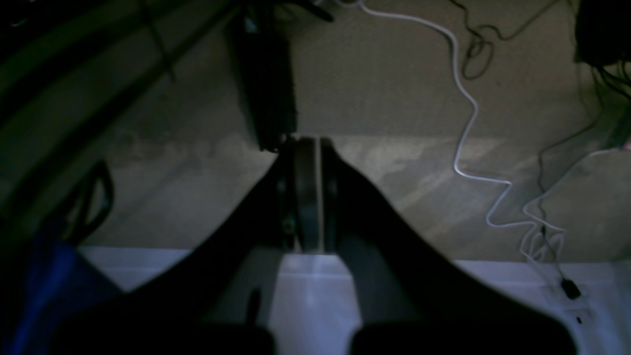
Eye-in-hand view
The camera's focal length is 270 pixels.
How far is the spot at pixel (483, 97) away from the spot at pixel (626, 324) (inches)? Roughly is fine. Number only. 47
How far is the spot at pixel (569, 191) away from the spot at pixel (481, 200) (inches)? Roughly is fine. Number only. 11
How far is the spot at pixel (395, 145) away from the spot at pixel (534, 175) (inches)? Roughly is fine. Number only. 19
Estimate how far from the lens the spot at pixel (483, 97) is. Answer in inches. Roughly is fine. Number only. 26
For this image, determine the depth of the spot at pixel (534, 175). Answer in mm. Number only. 844
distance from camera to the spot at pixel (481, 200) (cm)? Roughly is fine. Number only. 92
